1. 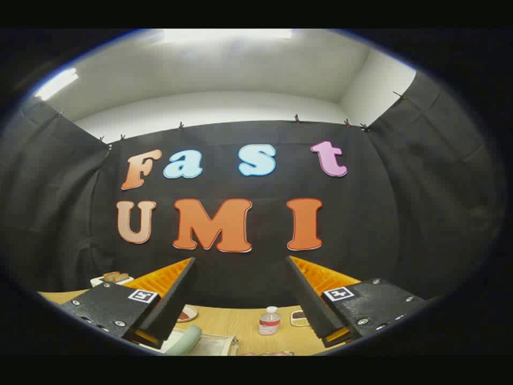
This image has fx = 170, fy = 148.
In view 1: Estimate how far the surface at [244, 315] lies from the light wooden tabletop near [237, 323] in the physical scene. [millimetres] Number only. 69
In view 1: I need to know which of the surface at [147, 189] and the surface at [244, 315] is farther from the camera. surface at [147, 189]
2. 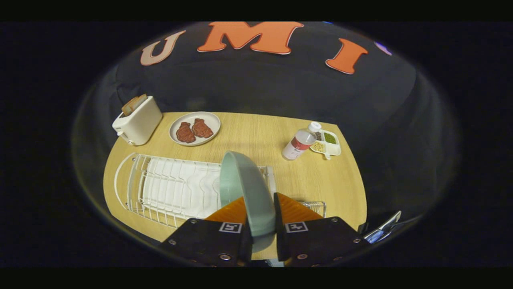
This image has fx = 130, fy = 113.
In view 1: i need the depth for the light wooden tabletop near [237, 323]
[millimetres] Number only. 492
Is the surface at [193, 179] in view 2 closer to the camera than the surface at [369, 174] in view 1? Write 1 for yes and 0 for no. 1
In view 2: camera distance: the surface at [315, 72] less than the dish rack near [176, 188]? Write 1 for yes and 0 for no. 0
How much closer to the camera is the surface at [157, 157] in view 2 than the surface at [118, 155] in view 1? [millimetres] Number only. 568
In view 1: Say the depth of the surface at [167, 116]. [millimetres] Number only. 1165
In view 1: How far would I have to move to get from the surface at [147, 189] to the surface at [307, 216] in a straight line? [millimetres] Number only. 845
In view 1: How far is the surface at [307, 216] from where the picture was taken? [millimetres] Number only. 789
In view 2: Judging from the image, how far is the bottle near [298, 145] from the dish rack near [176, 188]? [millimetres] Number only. 371
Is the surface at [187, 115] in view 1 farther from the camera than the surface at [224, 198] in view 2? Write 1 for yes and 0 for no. 1
